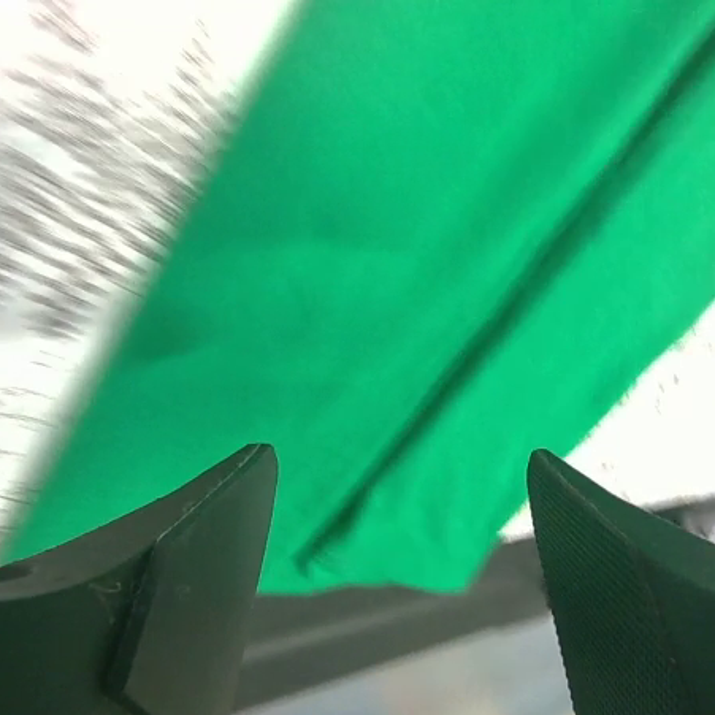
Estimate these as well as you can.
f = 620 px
Input: What about the cloth at (401, 477), within 0.05 meters of the jaw tips?
Options: No | Yes
Output: No
